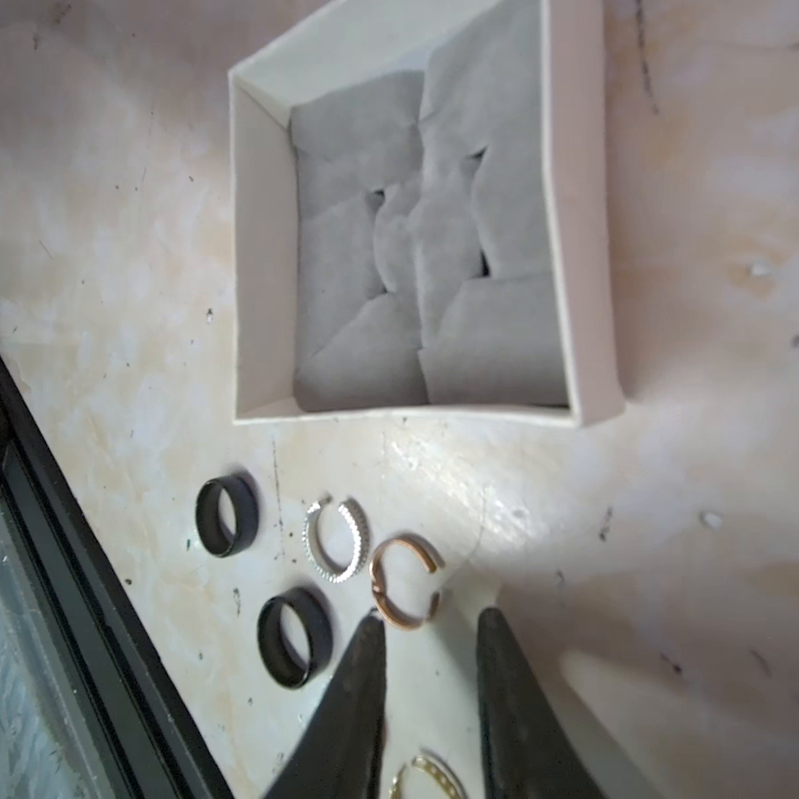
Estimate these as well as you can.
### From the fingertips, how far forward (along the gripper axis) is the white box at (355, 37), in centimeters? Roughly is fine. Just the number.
4

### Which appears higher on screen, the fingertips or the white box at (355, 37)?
the white box at (355, 37)

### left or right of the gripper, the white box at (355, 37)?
left

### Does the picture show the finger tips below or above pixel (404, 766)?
above

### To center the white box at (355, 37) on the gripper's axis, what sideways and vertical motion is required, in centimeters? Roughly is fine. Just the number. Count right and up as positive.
-2, 11

